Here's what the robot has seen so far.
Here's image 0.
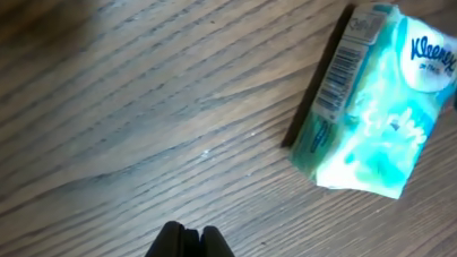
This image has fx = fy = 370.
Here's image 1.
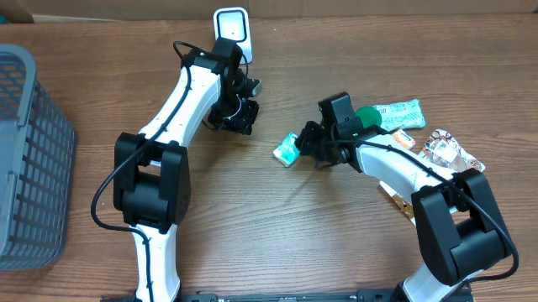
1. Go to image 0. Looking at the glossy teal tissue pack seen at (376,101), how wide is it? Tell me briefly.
Best guess: 2.2 in.
